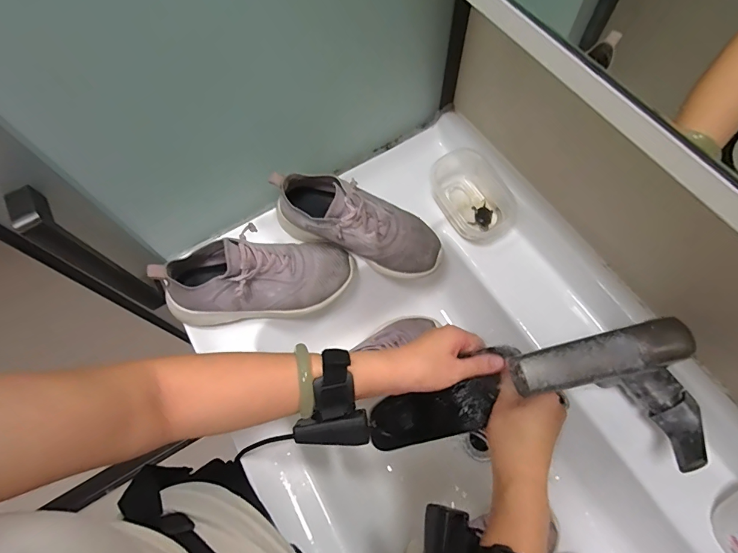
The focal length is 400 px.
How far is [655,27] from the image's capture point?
60.0 cm

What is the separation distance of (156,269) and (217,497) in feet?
0.79

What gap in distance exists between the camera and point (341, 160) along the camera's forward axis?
59.0 centimetres

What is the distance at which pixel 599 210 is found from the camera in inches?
20.82

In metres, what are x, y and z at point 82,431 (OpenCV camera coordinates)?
(-0.175, 0.095, 0.243)

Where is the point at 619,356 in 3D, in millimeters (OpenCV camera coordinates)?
(204, 65, 325)

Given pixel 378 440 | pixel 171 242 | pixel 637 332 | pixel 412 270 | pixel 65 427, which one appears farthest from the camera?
pixel 171 242

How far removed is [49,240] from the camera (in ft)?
1.38

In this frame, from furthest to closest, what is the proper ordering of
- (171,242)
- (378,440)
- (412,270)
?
(171,242) > (412,270) > (378,440)

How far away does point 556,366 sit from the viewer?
0.32 m

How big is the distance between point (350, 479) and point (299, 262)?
11.08 inches

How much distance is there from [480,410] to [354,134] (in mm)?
402

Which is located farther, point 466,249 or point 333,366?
point 466,249

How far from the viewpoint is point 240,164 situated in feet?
1.78

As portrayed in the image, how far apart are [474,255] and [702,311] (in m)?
0.27

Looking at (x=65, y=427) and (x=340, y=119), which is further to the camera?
(x=340, y=119)

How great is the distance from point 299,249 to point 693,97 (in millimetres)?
488

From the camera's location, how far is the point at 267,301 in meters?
0.49

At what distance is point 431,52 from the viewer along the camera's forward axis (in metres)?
0.52

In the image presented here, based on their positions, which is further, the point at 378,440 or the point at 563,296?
the point at 563,296

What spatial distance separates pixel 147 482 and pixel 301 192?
1.225ft

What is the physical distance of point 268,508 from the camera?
0.43 m

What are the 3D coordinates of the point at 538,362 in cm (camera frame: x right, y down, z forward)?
(13.7, 6.9, 32.4)
